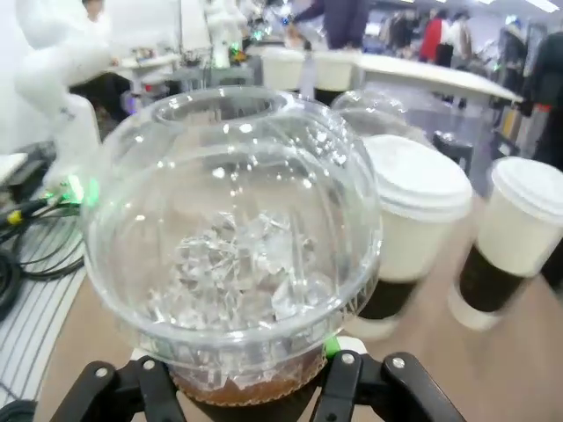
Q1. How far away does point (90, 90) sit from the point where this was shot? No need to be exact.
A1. 247 cm

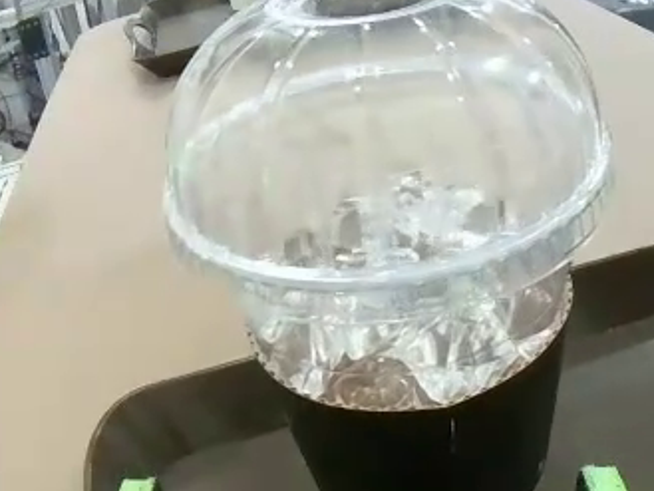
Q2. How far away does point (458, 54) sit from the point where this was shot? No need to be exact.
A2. 13 cm

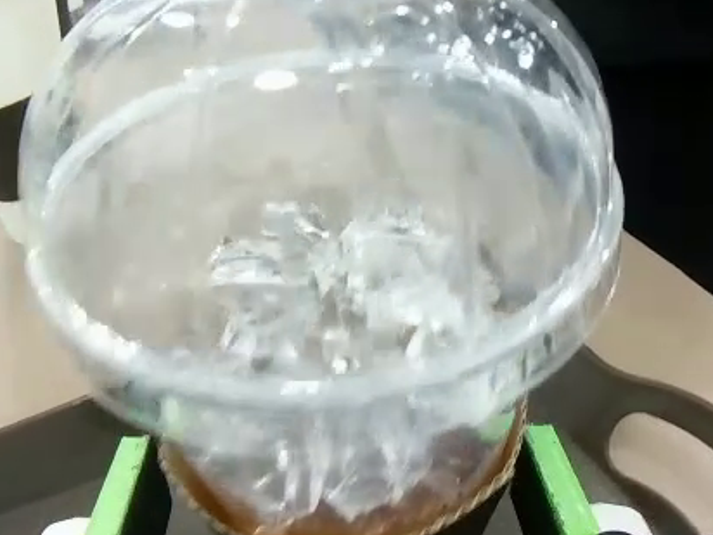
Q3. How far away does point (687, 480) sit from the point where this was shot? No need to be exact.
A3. 20 cm

